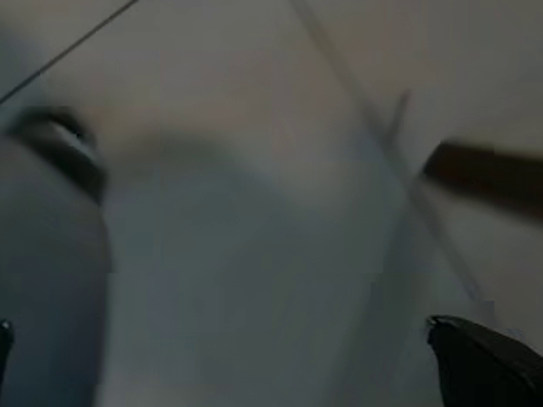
> How far is the spot at pixel [213, 174] from me, looking through this camera?
1. 41.8cm 2. 62.9cm
2. 62.9cm
> What is the depth value of the spot at pixel [324, 68]?
1. 32.6cm 2. 63.3cm
2. 63.3cm
> Looking at this photo, what's the depth of the spot at pixel [279, 94]?
1. 247.4cm 2. 491.1cm 3. 124.6cm 4. 62.8cm
4. 62.8cm
> Given the spot at pixel [498, 388] and the spot at pixel [479, 296], return the one closer to the camera.
1. the spot at pixel [498, 388] 2. the spot at pixel [479, 296]
1. the spot at pixel [498, 388]
> Let me check the distance from the spot at pixel [324, 68] to the spot at pixel [498, 388].
1. 31.7cm 2. 55.3cm
2. 55.3cm
> Could you tell me how far apart the spot at pixel [279, 94] and the spot at pixel [213, 174] really are?
1. 15.1cm 2. 5.4cm 3. 9.0cm
3. 9.0cm
